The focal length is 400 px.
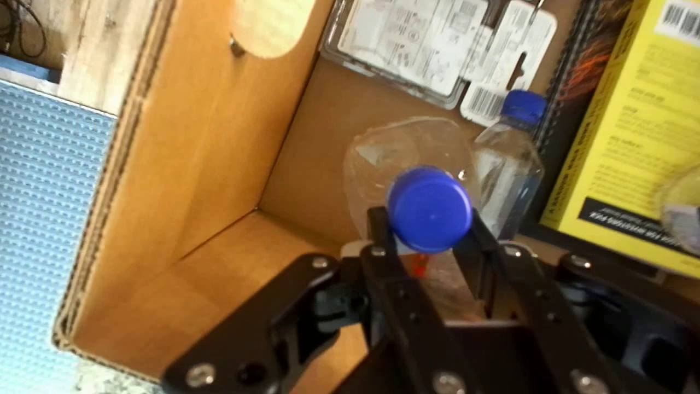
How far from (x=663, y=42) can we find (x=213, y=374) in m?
0.388

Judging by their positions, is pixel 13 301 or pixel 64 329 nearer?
pixel 64 329

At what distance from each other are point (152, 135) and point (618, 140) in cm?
34.2

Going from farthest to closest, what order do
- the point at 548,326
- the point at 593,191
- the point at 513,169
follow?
the point at 593,191 → the point at 513,169 → the point at 548,326

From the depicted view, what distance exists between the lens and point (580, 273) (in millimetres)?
116

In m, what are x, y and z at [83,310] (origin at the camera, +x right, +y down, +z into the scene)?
(-0.079, 0.033, 0.118)

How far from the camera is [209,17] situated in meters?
0.127

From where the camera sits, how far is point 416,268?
334 millimetres

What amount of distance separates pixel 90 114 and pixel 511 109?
49.88 inches

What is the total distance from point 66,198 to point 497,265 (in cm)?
143.1

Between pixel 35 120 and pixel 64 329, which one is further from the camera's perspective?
pixel 35 120

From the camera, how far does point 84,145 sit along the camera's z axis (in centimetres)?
120.1

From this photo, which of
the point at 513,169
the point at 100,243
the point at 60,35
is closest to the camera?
the point at 100,243

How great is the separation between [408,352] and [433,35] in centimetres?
30.4

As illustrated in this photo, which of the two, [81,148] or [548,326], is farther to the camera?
[81,148]

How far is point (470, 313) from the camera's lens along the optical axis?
334 mm

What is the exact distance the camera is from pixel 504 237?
32.0cm

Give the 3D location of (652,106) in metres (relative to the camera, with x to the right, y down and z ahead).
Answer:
(0.238, -0.073, 0.319)

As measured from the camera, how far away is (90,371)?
0.275 m

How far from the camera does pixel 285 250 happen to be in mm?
285

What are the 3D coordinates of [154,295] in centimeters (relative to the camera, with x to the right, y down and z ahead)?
(-7.9, 3.9, 15.9)

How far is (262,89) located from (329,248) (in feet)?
0.525

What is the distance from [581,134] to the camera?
34.4cm
